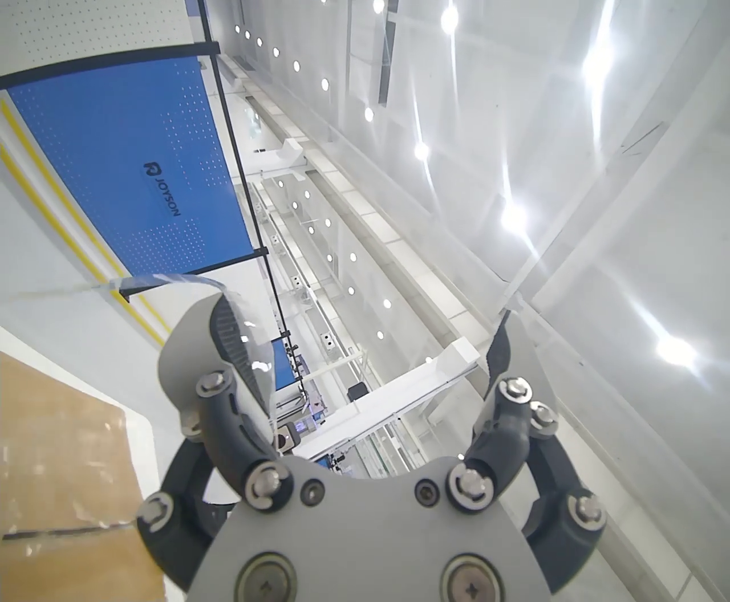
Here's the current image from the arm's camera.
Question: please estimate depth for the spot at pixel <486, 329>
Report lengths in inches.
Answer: Approximately 320.3 in.

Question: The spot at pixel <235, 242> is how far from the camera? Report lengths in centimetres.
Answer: Somewhere near 224.5 cm.

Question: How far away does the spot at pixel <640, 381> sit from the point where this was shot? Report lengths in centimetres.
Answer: It's 539.8 cm away.

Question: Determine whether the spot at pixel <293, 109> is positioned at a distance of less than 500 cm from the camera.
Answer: No.

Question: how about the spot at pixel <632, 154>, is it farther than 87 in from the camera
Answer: Yes.

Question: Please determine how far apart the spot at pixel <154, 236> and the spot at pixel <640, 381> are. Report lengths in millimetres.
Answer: My estimate is 8328 mm.

